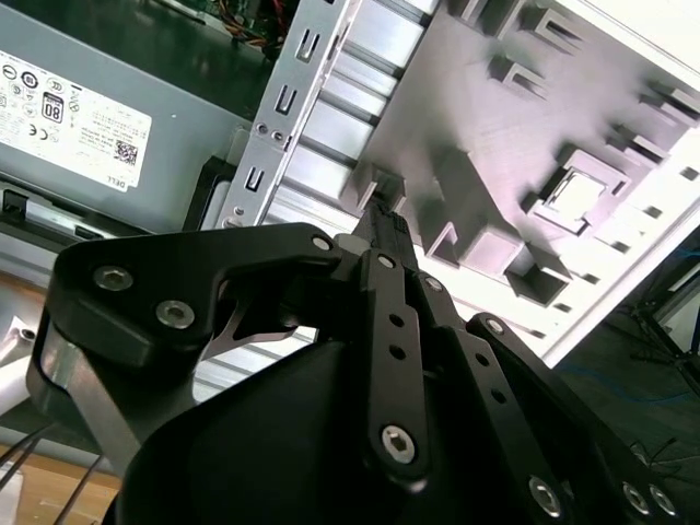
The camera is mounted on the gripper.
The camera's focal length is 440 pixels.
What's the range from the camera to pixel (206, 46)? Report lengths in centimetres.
30.4 cm
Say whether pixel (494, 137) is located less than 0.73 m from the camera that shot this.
yes
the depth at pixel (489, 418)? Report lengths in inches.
3.0 in
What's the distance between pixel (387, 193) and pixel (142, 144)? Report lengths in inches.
8.0 in
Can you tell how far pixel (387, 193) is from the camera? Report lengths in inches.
14.0 in
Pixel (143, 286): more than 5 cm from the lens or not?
yes
